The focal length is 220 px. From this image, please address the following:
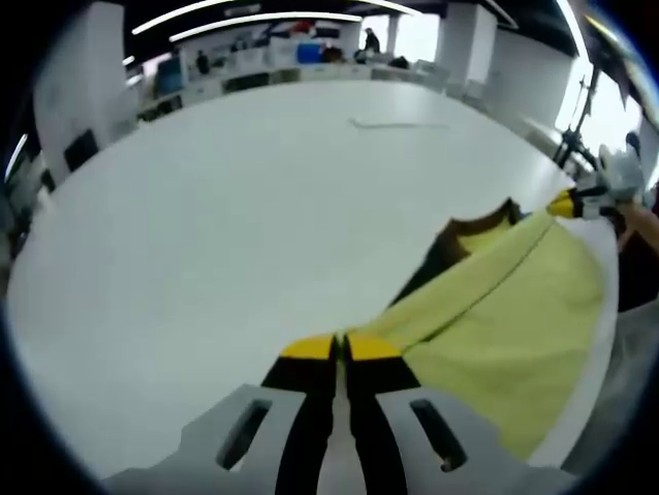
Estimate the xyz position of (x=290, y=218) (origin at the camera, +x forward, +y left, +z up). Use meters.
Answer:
(0.204, 0.036, 0.027)

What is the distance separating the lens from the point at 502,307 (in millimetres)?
131

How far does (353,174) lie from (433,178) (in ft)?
0.36

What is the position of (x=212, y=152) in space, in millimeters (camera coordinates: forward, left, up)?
(300, 194, 154)

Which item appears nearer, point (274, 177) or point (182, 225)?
point (182, 225)

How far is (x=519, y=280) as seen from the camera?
0.15m

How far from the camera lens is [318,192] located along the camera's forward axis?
9.02 inches

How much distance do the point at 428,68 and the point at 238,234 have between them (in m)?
3.01

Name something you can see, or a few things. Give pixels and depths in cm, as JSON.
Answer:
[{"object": "yellow garment", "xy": [496, 309], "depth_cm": 13.1}, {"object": "large white table", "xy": [226, 207], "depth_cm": 21.4}, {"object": "dark brown collar", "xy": [464, 234], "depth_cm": 18.2}]

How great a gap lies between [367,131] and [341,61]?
7.199 feet

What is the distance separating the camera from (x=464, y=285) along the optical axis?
0.14 m

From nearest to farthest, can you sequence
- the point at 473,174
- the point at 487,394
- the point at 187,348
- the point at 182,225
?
1. the point at 487,394
2. the point at 187,348
3. the point at 182,225
4. the point at 473,174

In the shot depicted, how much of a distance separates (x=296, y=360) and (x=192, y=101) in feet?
7.38

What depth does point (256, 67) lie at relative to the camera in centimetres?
147.3

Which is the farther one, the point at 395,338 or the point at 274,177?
the point at 274,177

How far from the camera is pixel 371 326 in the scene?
0.406ft

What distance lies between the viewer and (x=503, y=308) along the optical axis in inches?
5.15

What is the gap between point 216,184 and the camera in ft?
0.79
